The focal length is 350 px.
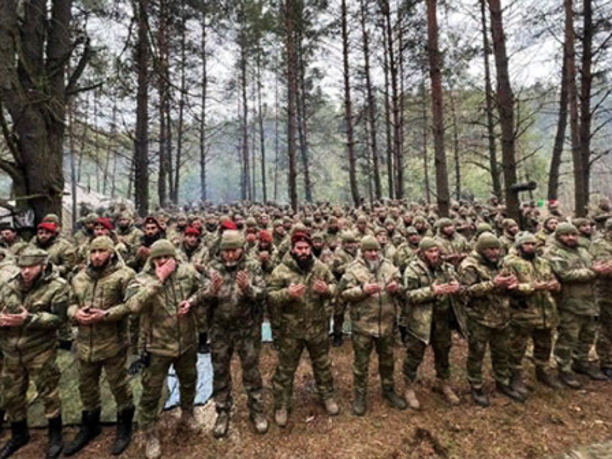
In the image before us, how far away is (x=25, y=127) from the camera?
202 inches

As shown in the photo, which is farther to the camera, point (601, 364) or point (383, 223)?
point (383, 223)

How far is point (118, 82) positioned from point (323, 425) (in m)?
5.18

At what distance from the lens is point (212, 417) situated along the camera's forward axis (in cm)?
437

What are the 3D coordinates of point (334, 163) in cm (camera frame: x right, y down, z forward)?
(419, -997, 5223)

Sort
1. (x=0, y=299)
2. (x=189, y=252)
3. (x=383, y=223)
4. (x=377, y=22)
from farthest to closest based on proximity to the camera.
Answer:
1. (x=377, y=22)
2. (x=383, y=223)
3. (x=189, y=252)
4. (x=0, y=299)

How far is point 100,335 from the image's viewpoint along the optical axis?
3.72m

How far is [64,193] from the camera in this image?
5519 mm

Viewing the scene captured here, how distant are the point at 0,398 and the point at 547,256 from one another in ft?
23.7

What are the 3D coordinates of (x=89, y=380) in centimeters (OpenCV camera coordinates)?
(-237, 165, 379)

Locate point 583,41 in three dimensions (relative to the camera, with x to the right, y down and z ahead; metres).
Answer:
(7.76, -5.25, 9.73)

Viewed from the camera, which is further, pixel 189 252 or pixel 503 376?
pixel 189 252

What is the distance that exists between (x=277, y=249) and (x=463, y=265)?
3961mm

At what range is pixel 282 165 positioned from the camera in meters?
47.3

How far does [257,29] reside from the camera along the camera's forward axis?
18.6 m

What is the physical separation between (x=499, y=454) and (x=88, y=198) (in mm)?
26989

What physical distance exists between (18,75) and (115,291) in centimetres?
341

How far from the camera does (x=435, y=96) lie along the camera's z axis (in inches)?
314

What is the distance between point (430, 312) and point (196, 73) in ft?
69.2

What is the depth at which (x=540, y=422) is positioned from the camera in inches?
161

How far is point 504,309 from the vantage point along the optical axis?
447cm

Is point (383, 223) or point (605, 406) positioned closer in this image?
point (605, 406)

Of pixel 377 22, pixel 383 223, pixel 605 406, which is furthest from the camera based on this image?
pixel 377 22
